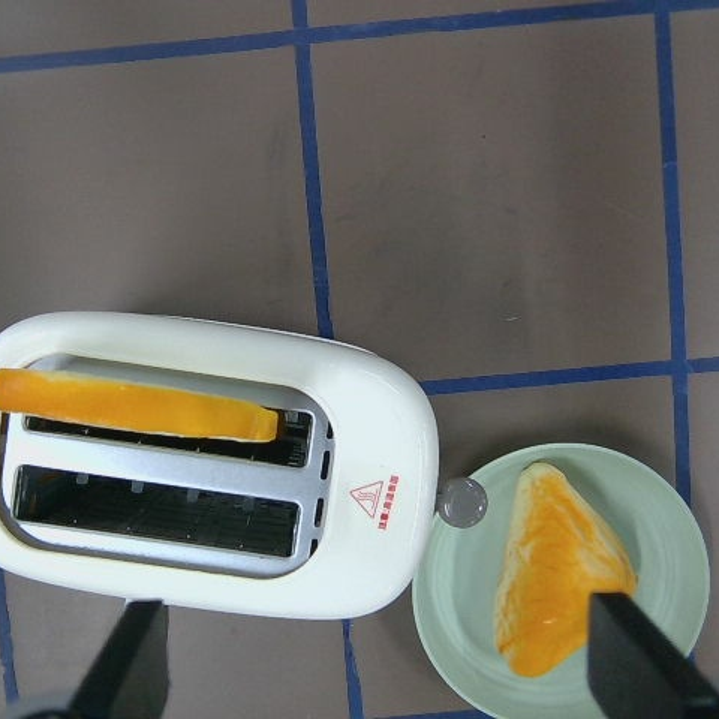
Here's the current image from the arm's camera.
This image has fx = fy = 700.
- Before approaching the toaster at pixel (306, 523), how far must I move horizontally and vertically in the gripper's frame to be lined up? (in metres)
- left 0.019m, down 0.035m
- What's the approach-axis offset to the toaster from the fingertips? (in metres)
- roughly 0.156m
